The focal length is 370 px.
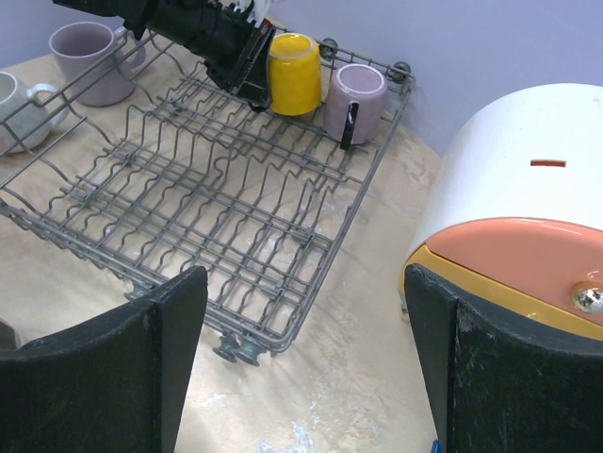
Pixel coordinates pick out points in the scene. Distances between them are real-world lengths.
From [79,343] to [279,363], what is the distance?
1.192 ft

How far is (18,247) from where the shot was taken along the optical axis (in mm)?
464

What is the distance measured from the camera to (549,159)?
269 mm

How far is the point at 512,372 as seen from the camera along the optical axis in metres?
0.07

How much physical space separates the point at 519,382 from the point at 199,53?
464 millimetres

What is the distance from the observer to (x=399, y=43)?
21.94 inches

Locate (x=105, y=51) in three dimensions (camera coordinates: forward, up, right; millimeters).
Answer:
(539, 265, -300)

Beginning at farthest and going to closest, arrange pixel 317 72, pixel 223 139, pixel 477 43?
pixel 223 139 → pixel 317 72 → pixel 477 43

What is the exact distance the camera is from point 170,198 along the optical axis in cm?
51.3

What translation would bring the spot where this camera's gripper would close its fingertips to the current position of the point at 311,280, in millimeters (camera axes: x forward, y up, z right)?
(312, -45, 6)

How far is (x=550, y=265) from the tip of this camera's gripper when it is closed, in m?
0.20

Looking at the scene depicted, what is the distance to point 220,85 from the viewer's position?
1.529 ft

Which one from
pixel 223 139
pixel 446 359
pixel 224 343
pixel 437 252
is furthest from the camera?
pixel 223 139

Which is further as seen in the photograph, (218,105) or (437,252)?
(218,105)

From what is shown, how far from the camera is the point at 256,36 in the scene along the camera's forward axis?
17.29 inches

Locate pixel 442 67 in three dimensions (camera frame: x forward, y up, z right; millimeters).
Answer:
(520, 232, 191)

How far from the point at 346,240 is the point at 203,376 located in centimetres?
24.2

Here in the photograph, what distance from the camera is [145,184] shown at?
51.6 centimetres

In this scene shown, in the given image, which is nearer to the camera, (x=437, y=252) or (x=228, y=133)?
(x=437, y=252)

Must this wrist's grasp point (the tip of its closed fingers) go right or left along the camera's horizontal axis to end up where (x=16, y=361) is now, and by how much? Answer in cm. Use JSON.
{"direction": "left", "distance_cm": 4.1}

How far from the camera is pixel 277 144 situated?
57.5 cm

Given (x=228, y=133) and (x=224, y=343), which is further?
(x=228, y=133)

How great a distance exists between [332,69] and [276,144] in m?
0.16

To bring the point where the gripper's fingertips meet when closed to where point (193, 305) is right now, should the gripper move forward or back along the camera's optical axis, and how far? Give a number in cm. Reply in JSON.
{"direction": "back", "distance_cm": 1.8}

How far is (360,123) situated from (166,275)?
0.34 m

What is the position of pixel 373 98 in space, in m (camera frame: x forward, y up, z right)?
(0.516, 0.185, 0.092)

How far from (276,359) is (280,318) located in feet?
0.15
